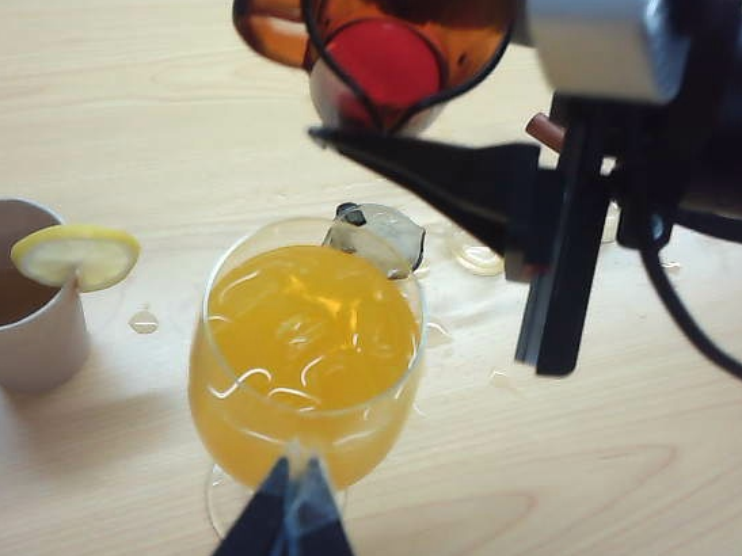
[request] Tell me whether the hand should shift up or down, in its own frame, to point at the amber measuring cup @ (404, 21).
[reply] up
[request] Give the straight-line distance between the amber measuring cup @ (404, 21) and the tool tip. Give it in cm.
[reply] 15.0
